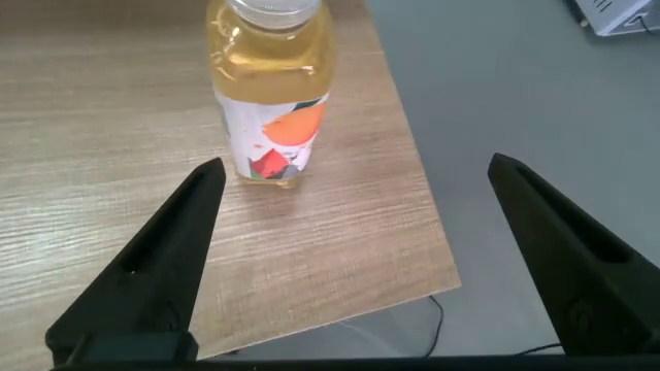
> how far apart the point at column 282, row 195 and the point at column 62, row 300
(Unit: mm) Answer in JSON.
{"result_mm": 150}
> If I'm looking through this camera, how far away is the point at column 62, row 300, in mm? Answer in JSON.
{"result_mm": 202}
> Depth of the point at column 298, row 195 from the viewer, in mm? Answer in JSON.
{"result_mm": 259}
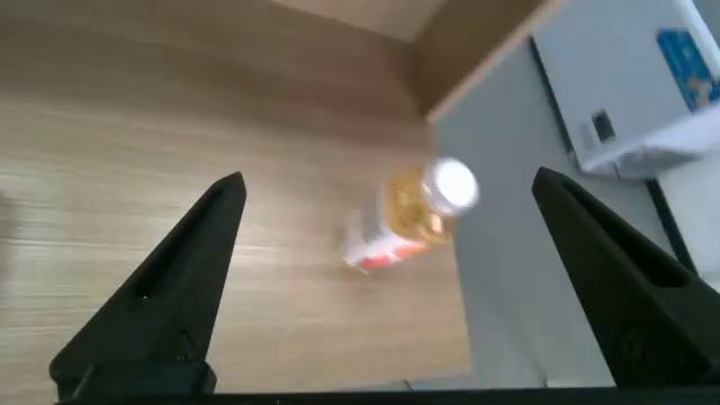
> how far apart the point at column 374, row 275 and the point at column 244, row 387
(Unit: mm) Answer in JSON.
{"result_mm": 163}
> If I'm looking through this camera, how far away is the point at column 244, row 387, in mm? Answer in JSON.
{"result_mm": 307}
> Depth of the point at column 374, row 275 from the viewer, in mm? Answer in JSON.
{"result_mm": 398}
